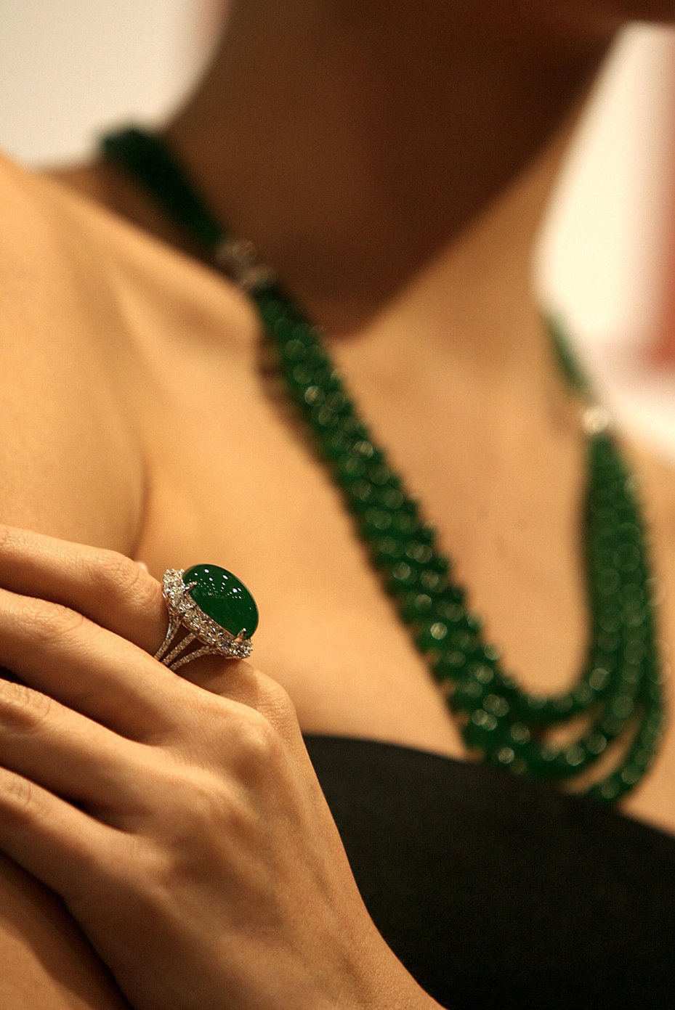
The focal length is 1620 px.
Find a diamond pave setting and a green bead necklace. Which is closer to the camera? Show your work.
Diamond pave setting: at (194, 626), depth ≈ 36.3 cm
Green bead necklace: at (421, 558), depth ≈ 52.4 cm
Comparison: 36.3 < 52.4
Closer: diamond pave setting
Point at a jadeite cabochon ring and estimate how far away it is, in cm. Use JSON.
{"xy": [206, 615], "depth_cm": 36.3}
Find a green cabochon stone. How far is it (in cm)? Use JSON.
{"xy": [224, 598], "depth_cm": 36.8}
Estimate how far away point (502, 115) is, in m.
0.593
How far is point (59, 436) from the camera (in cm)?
39.9
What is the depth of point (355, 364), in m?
0.577
